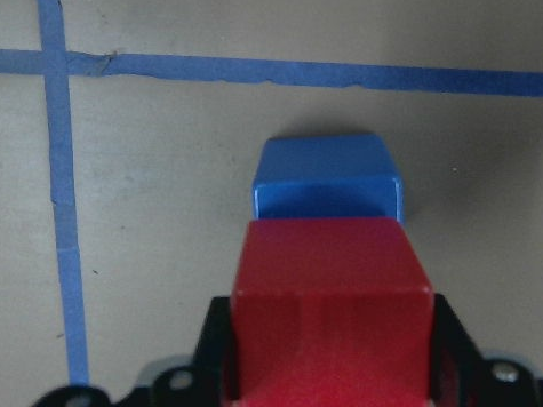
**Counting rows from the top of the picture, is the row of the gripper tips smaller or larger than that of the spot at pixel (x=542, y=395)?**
smaller

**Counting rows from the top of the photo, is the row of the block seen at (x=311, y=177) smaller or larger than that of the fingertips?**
smaller

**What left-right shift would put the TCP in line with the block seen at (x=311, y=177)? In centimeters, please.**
left 0.4 cm

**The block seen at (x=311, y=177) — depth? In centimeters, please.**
~17.7 cm

